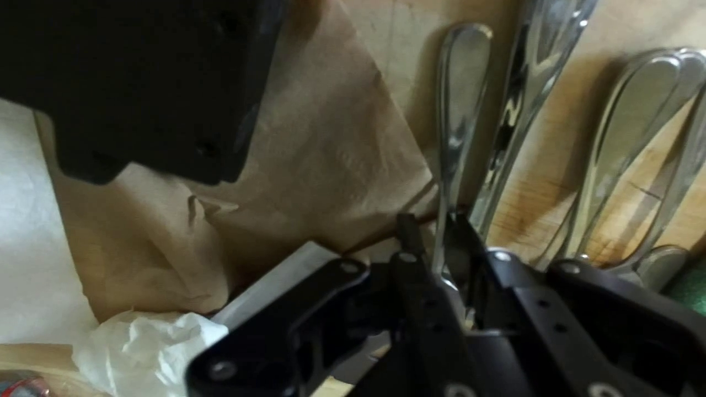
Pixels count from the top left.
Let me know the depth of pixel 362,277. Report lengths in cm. 12 cm
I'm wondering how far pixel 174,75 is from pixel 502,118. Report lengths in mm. 113 mm
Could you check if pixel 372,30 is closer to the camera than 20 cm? yes
